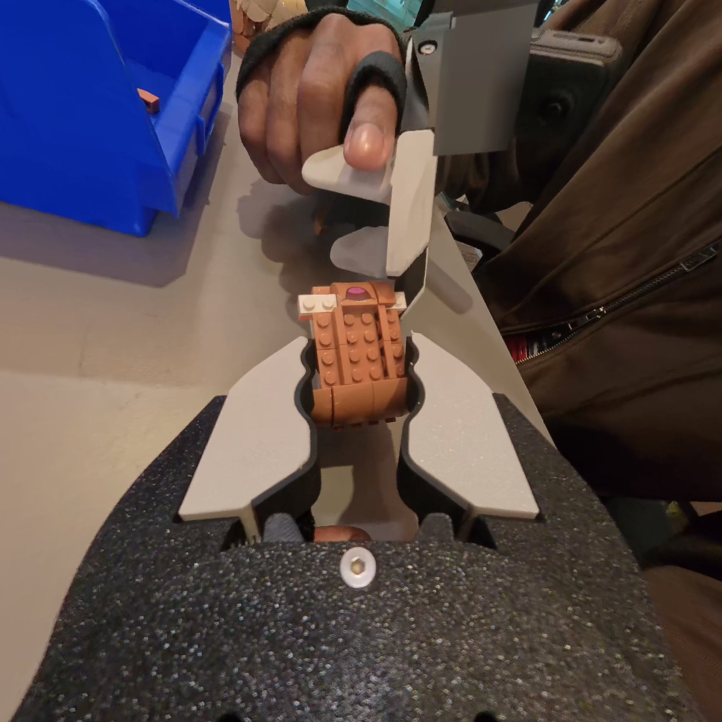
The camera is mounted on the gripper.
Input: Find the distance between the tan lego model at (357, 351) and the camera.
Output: Roughly 12 cm.
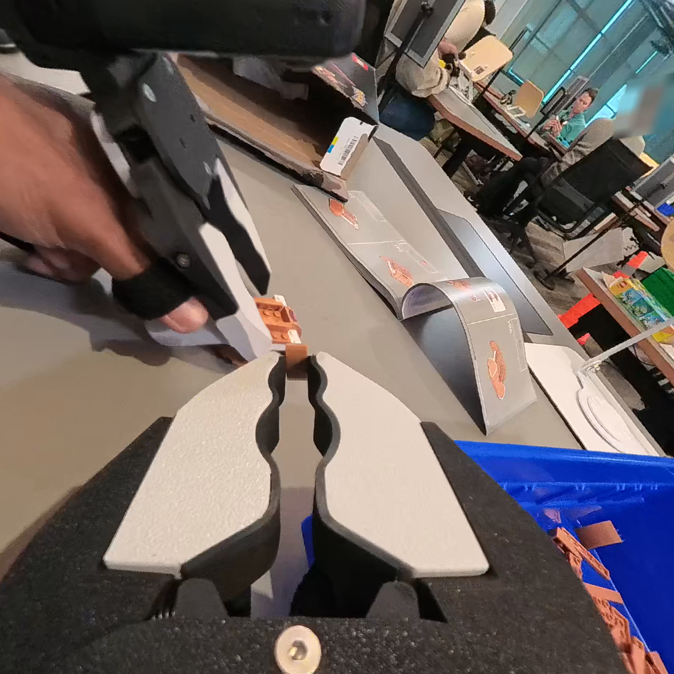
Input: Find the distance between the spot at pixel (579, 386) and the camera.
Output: Roughly 52 cm.
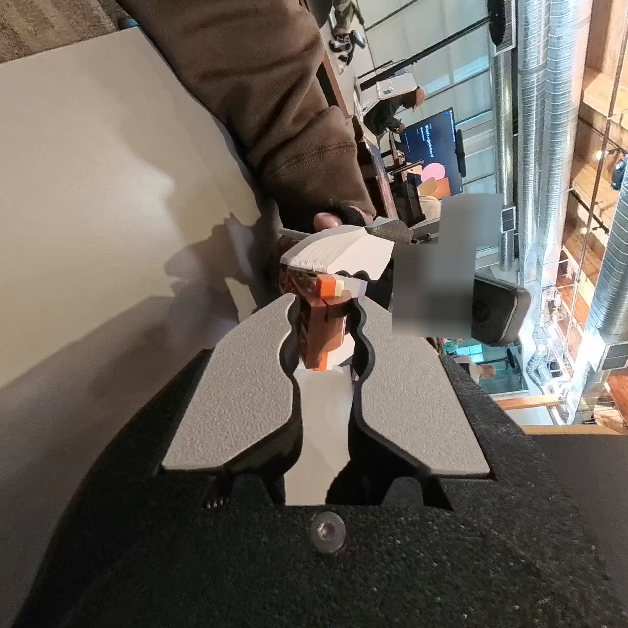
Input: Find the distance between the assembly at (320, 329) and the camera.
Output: Roughly 13 cm.
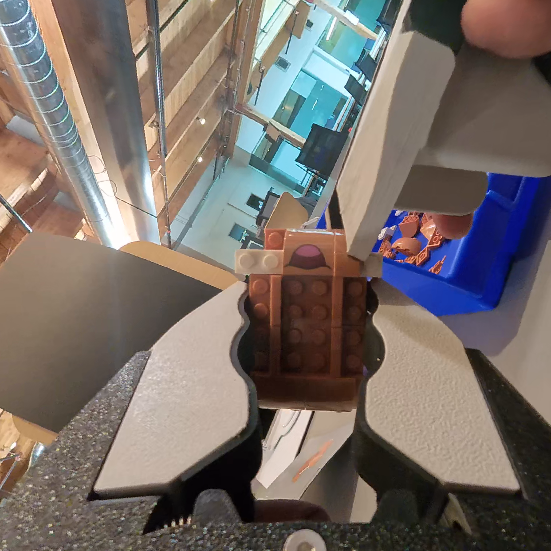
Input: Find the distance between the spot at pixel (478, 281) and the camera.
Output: Roughly 20 cm.
